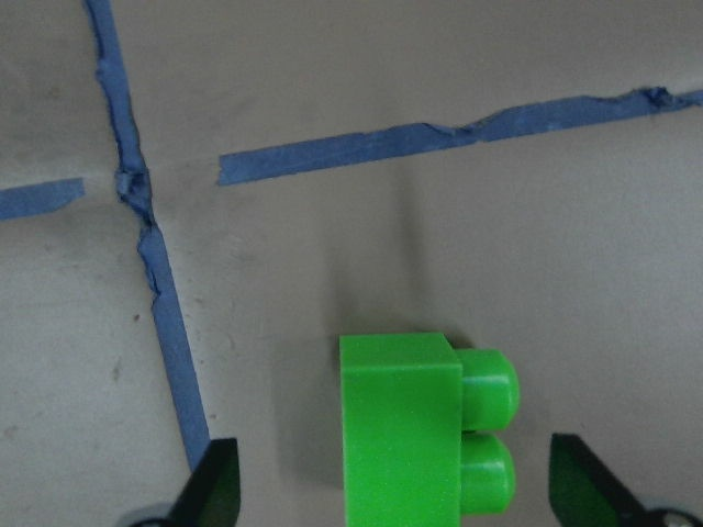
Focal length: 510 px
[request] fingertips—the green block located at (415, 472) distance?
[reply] 1.2 cm
